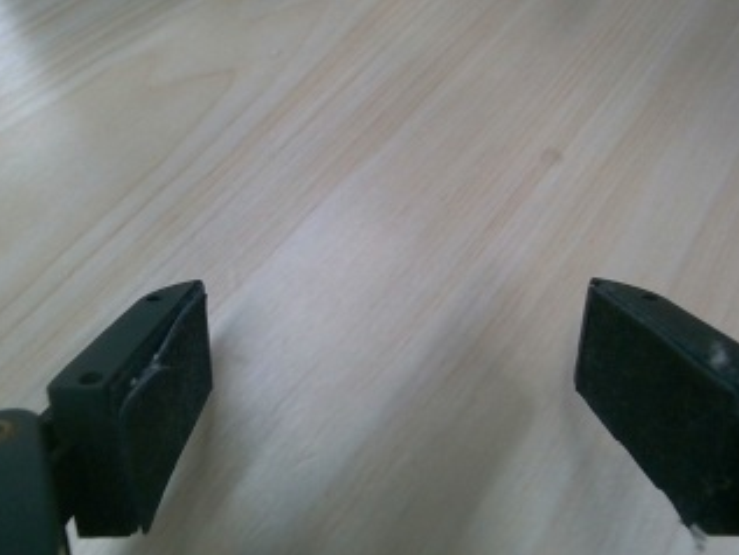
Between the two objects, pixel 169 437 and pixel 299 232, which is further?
pixel 299 232

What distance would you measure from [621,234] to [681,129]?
4.7cm

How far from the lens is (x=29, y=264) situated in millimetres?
114

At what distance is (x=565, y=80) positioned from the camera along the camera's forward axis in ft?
0.529

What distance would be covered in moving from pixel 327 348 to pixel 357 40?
3.91 inches

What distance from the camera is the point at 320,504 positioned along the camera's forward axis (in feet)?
0.337

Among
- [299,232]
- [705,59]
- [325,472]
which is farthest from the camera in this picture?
[705,59]

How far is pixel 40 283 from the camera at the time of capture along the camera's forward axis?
11.3 centimetres

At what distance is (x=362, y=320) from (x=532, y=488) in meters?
0.052

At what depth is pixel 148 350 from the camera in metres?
0.071

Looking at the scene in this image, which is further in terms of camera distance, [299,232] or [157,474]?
[299,232]

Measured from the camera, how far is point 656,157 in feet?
0.499

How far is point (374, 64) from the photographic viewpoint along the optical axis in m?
0.154

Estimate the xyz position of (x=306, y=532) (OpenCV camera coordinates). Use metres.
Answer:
(-0.013, 0.051, 0.100)

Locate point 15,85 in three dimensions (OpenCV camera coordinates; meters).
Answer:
(-0.098, -0.053, 0.134)

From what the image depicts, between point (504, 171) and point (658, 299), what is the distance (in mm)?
66

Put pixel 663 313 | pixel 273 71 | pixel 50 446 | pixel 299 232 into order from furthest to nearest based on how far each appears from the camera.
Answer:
pixel 273 71 → pixel 299 232 → pixel 663 313 → pixel 50 446

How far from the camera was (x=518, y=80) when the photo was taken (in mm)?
159

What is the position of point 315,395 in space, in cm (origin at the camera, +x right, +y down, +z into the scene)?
(-1.2, 2.6, 11.1)

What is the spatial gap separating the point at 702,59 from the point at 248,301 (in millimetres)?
169

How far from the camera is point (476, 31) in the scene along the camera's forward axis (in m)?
0.166

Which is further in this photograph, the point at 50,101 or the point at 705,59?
the point at 705,59

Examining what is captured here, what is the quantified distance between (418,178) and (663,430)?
0.085 meters
